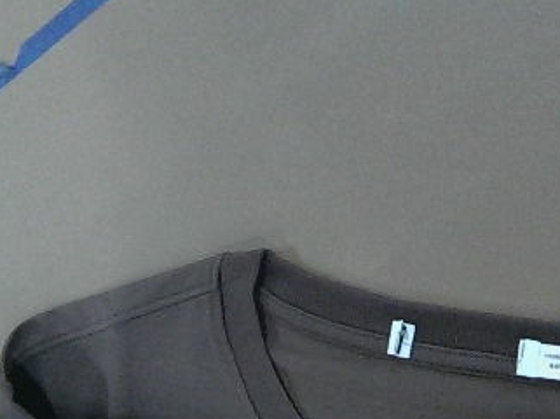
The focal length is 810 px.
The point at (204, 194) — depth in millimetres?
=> 339 millimetres
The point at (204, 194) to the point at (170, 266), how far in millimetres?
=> 34 millimetres
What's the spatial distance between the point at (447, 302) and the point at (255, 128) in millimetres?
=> 104 millimetres
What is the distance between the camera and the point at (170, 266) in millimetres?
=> 347 millimetres
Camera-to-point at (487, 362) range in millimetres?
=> 290 millimetres
